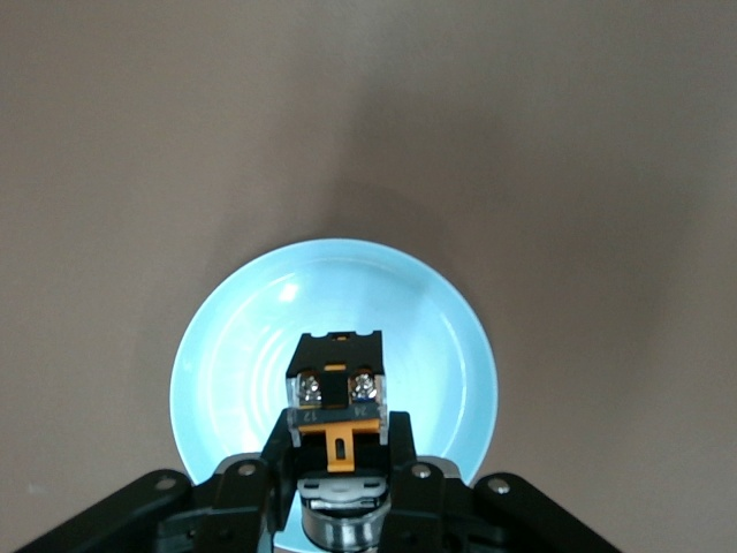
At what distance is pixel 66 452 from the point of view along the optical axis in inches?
10.26

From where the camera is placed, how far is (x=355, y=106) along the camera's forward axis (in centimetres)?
25.4

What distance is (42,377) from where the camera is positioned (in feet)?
0.838

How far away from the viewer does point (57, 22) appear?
0.238m

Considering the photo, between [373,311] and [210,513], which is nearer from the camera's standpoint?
[210,513]

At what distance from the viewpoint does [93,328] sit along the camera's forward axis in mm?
255

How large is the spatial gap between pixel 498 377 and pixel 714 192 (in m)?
0.177

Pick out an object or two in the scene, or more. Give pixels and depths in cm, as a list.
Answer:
- orange switch [336, 399]: 13.0 cm

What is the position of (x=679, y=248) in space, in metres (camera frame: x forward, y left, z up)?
(0.277, -0.193, 0.021)

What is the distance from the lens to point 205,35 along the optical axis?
0.802ft

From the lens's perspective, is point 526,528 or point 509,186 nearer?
point 526,528

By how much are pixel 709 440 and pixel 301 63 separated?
0.350m

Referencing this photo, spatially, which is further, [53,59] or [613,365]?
[613,365]

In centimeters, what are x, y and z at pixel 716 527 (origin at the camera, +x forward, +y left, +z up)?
(29.8, -23.1, -16.5)

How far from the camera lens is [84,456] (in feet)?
0.859

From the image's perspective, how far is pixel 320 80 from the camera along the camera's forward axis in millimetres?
251

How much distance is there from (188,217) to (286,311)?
7.7 centimetres

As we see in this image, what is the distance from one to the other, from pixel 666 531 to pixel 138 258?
378 millimetres
